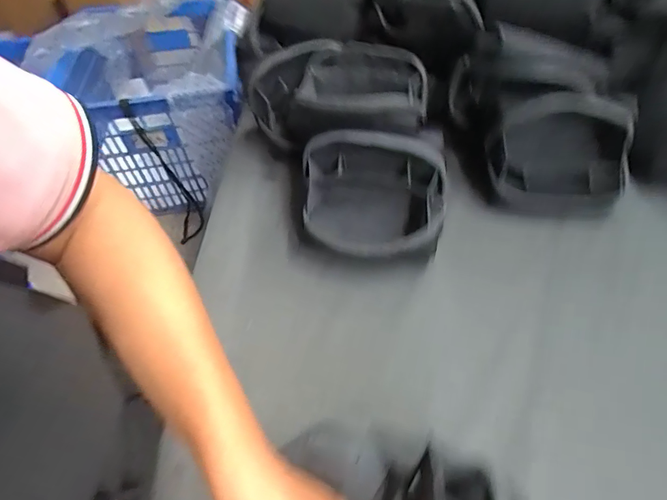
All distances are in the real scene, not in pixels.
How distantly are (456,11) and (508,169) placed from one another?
0.857ft

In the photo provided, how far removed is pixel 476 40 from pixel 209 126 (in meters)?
1.26

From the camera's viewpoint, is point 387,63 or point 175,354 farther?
point 387,63

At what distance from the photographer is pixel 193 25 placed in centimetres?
247.8

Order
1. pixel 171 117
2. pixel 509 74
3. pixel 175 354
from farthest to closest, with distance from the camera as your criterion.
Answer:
pixel 171 117 > pixel 509 74 > pixel 175 354

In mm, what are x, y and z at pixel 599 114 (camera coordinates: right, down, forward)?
(293, -149, 428)

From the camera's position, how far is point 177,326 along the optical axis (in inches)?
9.65

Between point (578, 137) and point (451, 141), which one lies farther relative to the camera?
point (451, 141)

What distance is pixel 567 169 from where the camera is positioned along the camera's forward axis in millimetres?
487

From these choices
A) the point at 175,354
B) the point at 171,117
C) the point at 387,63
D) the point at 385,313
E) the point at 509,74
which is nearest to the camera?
the point at 175,354

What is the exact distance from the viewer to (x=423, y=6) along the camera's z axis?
1.987ft

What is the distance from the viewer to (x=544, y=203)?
0.51m

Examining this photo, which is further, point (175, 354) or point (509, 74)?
point (509, 74)

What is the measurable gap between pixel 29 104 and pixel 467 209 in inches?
18.30

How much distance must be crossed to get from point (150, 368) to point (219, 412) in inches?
2.00

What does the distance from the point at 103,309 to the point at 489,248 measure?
0.46m

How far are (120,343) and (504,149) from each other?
46.4cm

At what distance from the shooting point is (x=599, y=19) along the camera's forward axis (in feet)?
1.90

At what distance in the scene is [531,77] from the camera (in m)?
0.44

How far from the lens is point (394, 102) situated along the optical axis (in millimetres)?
477

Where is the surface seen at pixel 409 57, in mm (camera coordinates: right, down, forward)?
(102, -259, 535)

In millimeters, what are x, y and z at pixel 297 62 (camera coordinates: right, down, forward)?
(-50, -272, 590)

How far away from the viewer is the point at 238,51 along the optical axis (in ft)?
2.51
